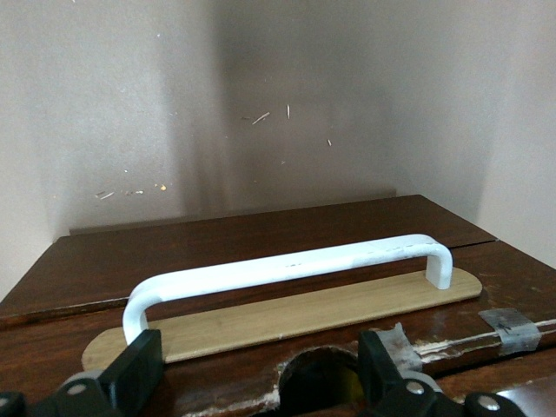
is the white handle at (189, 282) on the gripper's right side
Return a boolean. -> False
